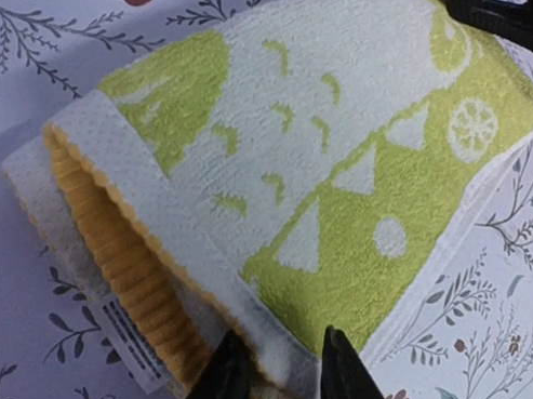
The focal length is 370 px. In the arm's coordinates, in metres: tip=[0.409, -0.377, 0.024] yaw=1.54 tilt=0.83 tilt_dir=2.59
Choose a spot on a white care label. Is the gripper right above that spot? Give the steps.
White care label: pixel (149, 372)
Where the gripper would land: (285, 343)
Gap right in the image ≈ -0.036 m
Gap up in the image ≈ -0.009 m
Image right, in the arm's axes = (cos(yaw), sin(yaw)) = (cos(1.54), sin(1.54)) = (0.031, 1.000)
Image up, in the arm's axes = (-sin(yaw), cos(yaw)) = (-1.000, 0.031)
Move = gap right * image right + gap up * image up = -0.036 * (0.031, 1.000) + (-0.009) * (-1.000, 0.031) = (0.008, -0.036) m
New position = tip + move = (0.409, -0.377) + (0.008, -0.036) = (0.417, -0.413) m
Distance to move = sqrt(0.008^2 + (-0.036)^2) = 0.037 m
Lined up (within 0.02 m)? 0.037 >= 0.02, so no
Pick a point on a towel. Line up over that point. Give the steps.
Towel: pixel (285, 172)
Where the gripper would land: (285, 343)
Gap right in the image ≈ 0.001 m
Gap up in the image ≈ 0.049 m
Image right, in the arm's axes = (cos(yaw), sin(yaw)) = (cos(1.54), sin(1.54)) = (0.031, 1.000)
Image up, in the arm's axes = (-sin(yaw), cos(yaw)) = (-1.000, 0.031)
Move = gap right * image right + gap up * image up = 0.001 * (0.031, 1.000) + 0.049 * (-1.000, 0.031) = (-0.049, 0.003) m
New position = tip + move = (0.409, -0.377) + (-0.049, 0.003) = (0.360, -0.374) m
Distance to move = sqrt((-0.049)^2 + 0.003^2) = 0.049 m
Lined up to begin with (within 0.02 m)? 0.049 >= 0.02, so no
